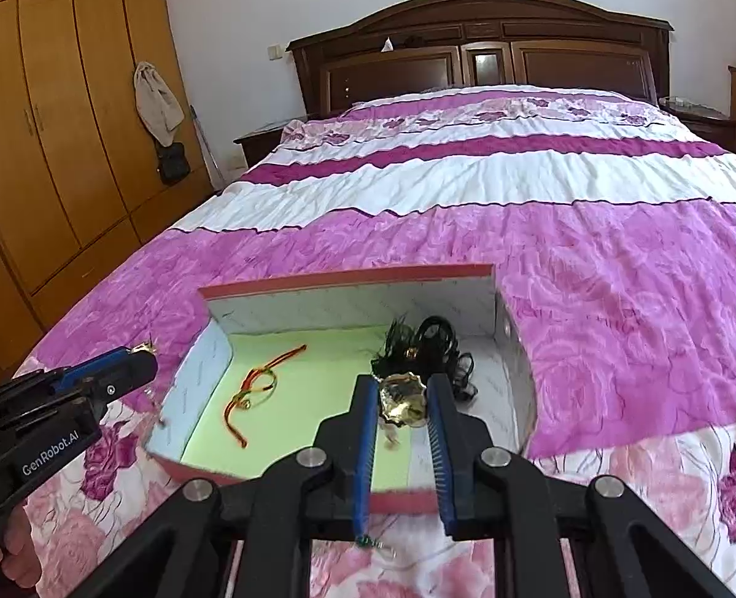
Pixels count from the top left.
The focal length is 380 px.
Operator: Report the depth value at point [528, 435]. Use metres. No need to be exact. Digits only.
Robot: 0.19
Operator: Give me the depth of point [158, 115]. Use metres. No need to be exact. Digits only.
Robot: 1.82
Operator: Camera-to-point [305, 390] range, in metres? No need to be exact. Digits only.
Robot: 0.32
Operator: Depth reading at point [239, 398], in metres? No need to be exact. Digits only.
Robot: 0.33
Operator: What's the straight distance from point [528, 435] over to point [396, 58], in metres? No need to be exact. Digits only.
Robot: 1.91
